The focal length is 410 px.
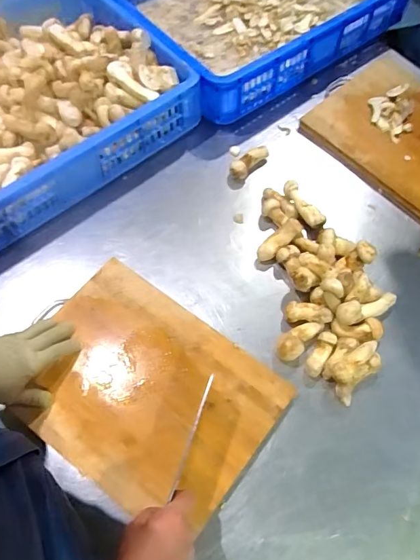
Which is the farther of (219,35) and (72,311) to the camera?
(219,35)

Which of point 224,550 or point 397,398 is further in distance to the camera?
point 397,398

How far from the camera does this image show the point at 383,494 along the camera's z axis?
1.798 feet

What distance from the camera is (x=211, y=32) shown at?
1009mm

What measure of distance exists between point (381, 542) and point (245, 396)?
0.902ft

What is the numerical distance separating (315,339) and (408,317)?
0.19 metres

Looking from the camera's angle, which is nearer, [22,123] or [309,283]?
[309,283]

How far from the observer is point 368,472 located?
56.3 cm

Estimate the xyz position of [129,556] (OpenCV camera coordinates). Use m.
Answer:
(-0.083, 0.283, 0.403)

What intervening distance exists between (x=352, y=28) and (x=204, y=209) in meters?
0.56

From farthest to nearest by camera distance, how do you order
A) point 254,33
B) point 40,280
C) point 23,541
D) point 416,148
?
point 254,33
point 416,148
point 40,280
point 23,541

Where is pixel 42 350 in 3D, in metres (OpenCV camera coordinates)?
(-0.239, 0.104, 0.607)

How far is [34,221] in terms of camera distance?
2.519 ft

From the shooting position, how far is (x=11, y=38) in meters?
0.92

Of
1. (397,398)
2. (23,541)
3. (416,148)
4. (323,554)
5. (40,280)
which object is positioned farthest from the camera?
(416,148)

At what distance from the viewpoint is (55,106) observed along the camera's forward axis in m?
0.80

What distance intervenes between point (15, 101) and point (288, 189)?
0.51m

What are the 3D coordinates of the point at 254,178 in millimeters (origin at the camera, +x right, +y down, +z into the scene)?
(89, -192, 824)

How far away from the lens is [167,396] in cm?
60.6

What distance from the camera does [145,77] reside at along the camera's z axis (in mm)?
818

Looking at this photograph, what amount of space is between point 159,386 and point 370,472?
0.34m

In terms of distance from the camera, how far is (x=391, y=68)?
3.065 ft

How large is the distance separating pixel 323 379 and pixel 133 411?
295mm
